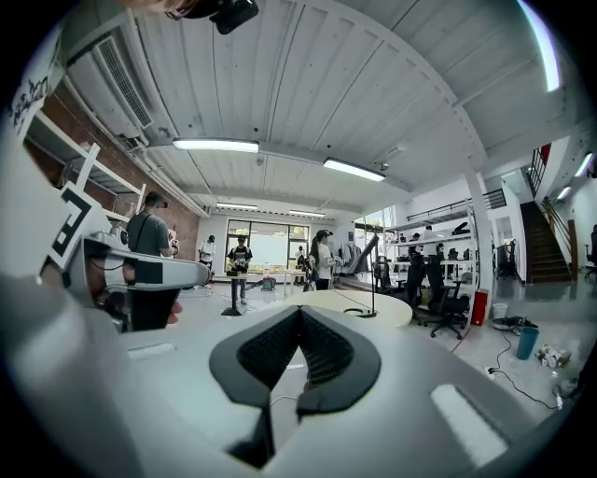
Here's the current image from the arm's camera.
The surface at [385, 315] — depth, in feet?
2.2 ft
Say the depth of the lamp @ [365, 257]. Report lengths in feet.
2.6 ft
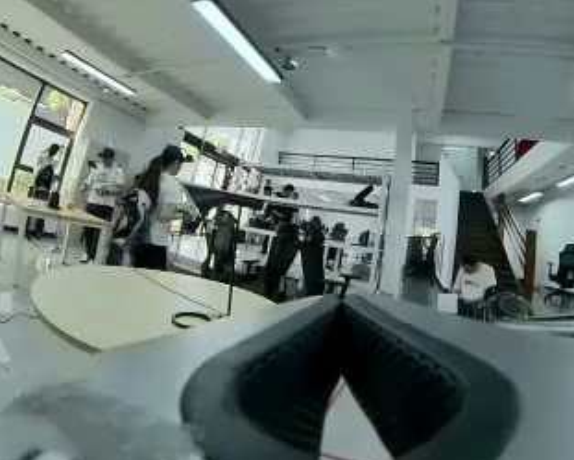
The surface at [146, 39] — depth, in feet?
7.5 ft
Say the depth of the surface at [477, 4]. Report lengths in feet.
3.7 ft
